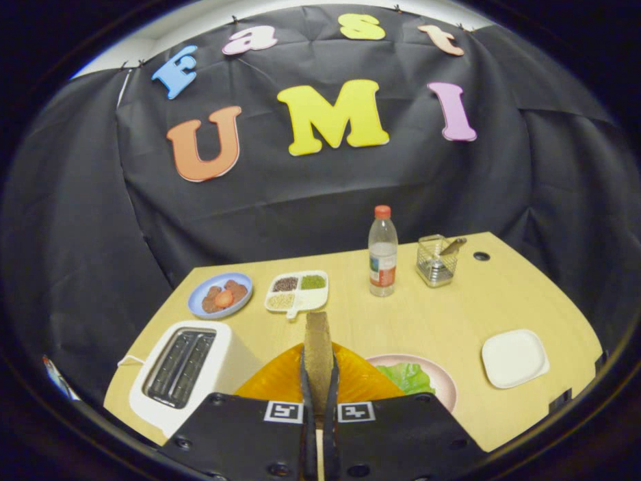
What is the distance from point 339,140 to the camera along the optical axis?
68.6 cm

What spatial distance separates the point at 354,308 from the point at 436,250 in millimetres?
245

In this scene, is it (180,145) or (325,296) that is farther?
(180,145)

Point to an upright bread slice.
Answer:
(318, 345)

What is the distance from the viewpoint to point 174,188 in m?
0.698

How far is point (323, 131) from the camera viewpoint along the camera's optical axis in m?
0.672

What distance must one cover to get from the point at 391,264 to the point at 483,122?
80.6 centimetres

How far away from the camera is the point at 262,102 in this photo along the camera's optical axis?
24.09 inches

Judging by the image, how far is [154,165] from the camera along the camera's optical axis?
0.633 m

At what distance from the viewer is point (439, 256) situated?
1.457ft

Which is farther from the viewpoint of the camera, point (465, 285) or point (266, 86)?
point (266, 86)

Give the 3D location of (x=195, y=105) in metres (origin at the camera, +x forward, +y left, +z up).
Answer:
(0.580, 0.488, 0.601)

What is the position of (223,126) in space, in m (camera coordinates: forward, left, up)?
(0.638, 0.355, 0.478)

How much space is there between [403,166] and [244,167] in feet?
1.851

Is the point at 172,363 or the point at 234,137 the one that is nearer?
the point at 172,363

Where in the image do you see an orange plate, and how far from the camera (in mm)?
[362, 382], 85 mm

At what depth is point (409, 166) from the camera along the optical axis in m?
0.703

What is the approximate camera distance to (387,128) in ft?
2.145

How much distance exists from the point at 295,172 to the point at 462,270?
634mm
